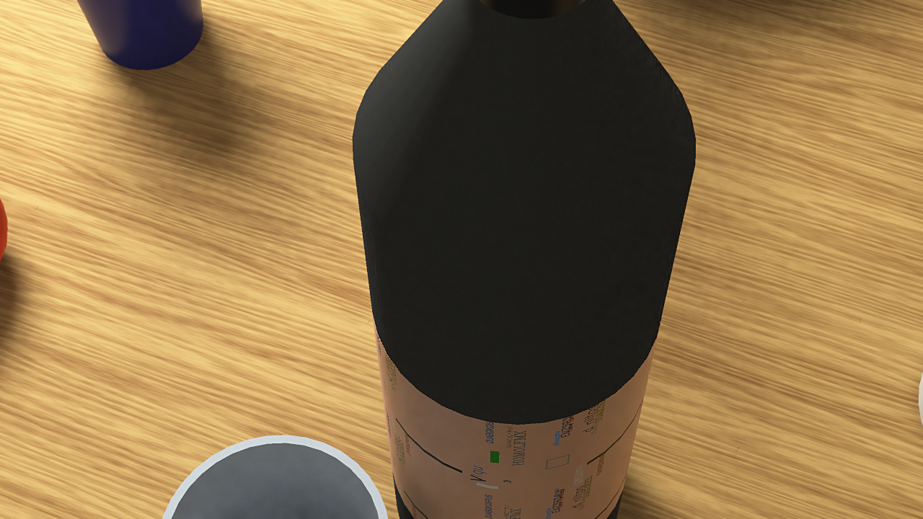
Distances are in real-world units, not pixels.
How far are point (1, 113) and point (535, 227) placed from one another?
0.408 m

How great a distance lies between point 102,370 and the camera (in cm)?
59.3

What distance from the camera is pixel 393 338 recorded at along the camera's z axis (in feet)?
1.323

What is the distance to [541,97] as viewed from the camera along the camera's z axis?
1.042 ft

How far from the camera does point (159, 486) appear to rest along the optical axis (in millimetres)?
565

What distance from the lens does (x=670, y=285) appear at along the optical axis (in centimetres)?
61.2

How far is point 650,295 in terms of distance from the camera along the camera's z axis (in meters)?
0.377

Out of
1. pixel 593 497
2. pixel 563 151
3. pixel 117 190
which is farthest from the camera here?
pixel 117 190

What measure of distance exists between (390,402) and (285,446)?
0.058 metres

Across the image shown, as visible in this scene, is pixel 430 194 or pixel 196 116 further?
pixel 196 116

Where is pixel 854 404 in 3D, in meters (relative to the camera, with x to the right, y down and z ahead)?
(0.160, 0.059, 0.581)

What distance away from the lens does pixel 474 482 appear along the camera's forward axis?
0.449 m

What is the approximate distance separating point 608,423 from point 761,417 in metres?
0.169

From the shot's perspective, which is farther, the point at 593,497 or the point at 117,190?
the point at 117,190

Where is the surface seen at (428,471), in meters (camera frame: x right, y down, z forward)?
(-0.011, 0.069, 0.461)

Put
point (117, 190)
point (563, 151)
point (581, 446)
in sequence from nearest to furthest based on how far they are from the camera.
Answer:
point (563, 151) → point (581, 446) → point (117, 190)

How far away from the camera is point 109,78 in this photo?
2.214 ft

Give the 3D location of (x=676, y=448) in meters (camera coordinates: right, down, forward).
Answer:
(0.086, 0.076, 0.572)

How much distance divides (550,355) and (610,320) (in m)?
0.018

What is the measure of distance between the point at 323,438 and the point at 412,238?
0.807ft

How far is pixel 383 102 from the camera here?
35.0 cm

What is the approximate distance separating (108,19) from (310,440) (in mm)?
253

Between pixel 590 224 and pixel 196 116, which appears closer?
pixel 590 224
